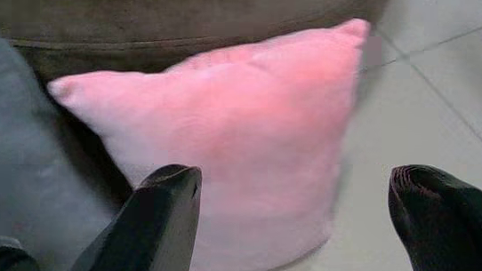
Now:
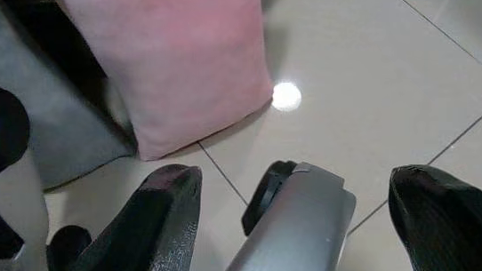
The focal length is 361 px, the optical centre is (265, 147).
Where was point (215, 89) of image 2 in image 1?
[262, 246]
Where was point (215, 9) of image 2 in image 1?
[281, 185]
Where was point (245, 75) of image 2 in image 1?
[300, 234]
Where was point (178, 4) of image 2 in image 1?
[239, 179]
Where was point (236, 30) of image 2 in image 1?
[301, 202]
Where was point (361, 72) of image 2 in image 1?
hidden
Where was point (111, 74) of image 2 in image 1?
hidden
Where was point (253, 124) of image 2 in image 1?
[296, 270]
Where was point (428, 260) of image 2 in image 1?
on the gripper
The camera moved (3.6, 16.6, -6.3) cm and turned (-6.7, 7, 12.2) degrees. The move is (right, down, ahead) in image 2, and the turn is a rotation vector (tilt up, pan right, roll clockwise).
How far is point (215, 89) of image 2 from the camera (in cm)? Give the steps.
Match in image 1: (262, 246)
Lens distortion: small
Without the rotation = (262, 246) rotated by (6.7, -7, -12.2) degrees = (235, 206)
Shift in y = 206 - 89 = 117 px
Pixels from centre = 206 - 147 = 59 px
Depth = (focal length * move down - pixels from centre * move ahead) / shift = (361 * 16.6 - 59 * (-6.3)) / 117 = (5992.6 - (-371.7)) / 117 = 6364.3 / 117 = 54.4 cm
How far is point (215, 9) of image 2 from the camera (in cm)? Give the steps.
Match in image 1: (281, 185)
Lens distortion: small
Without the rotation = (281, 185) rotated by (6.7, -7, -12.2) degrees = (240, 143)
Shift in y = 143 - 9 = 134 px
Pixels from centre = 143 - 147 = -4 px
Depth = (focal length * move down - pixels from centre * move ahead) / shift = (361 * 16.6 - (-4) * (-6.3)) / 134 = (5992.6 - 25.2) / 134 = 5967.4 / 134 = 44.5 cm
